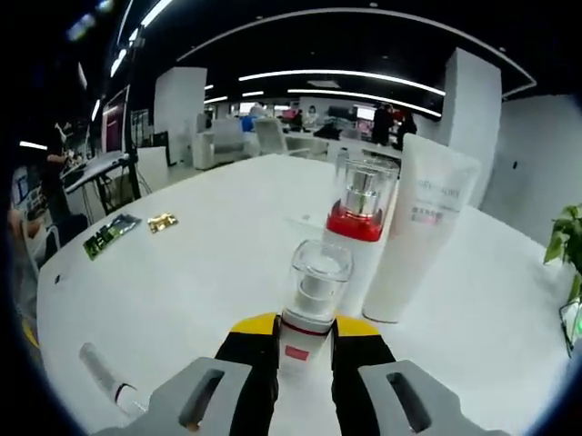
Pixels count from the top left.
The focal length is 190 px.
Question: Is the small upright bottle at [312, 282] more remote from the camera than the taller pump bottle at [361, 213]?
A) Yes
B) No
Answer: B) No

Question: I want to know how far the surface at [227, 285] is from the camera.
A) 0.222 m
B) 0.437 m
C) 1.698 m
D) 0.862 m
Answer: A) 0.222 m

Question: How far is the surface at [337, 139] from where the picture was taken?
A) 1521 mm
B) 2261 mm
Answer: B) 2261 mm

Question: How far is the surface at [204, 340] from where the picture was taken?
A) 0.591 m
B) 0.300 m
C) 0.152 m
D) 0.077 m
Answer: C) 0.152 m

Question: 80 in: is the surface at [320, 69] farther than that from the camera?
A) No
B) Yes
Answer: B) Yes

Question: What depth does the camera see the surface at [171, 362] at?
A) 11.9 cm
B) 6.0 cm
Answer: A) 11.9 cm

